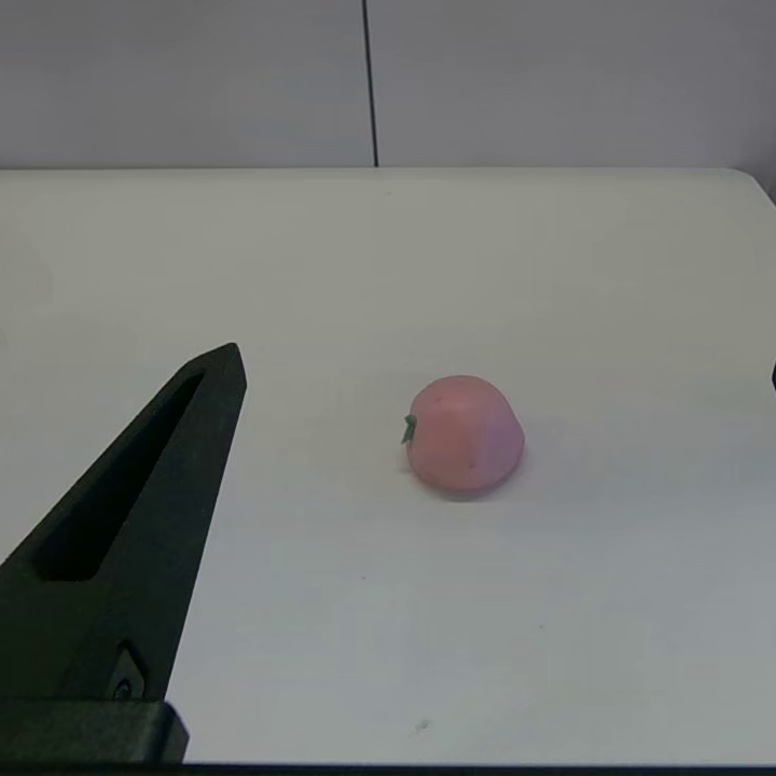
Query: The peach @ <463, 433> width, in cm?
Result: 6.1cm.
